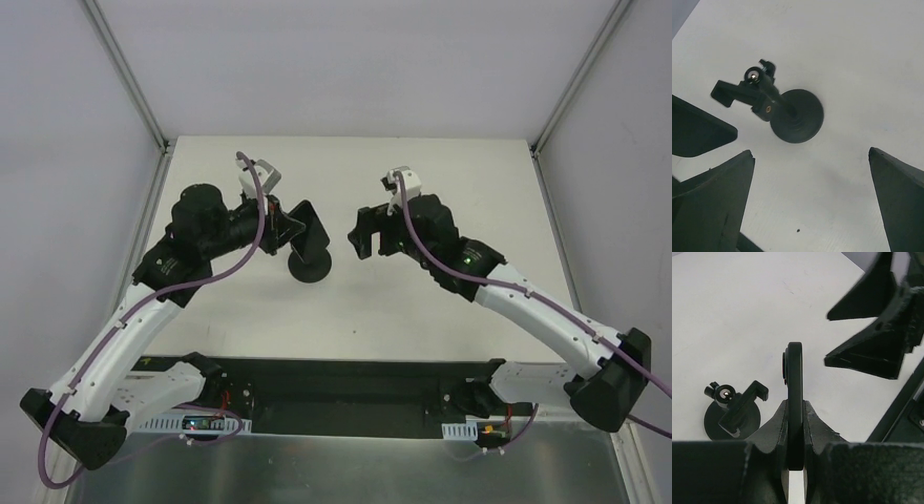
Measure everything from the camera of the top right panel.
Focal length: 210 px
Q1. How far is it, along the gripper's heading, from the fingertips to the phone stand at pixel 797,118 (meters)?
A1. Looks like 0.189 m.

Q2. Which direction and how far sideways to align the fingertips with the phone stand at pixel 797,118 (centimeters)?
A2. 2.9 cm to the left or so.

